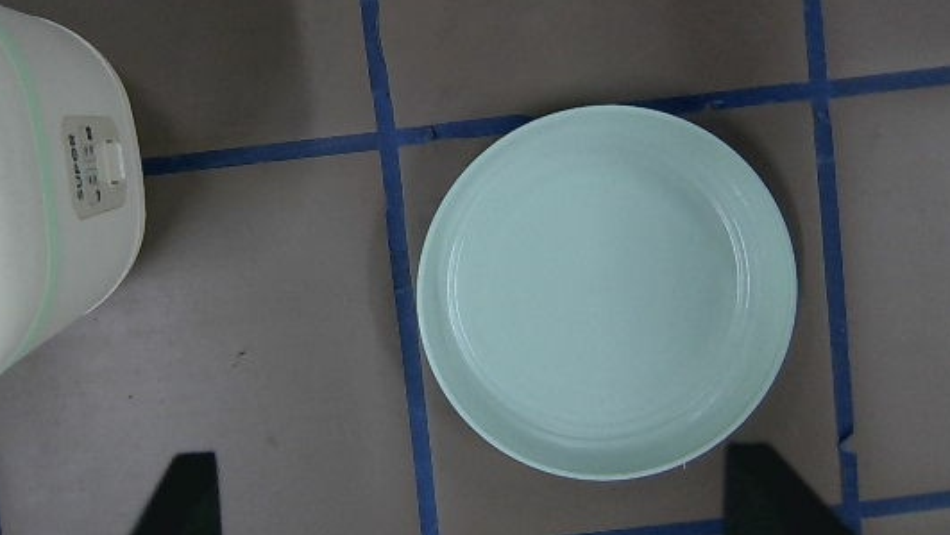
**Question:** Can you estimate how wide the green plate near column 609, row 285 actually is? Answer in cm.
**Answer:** About 20.2cm

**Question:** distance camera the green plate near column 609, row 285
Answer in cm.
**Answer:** About 45.5cm

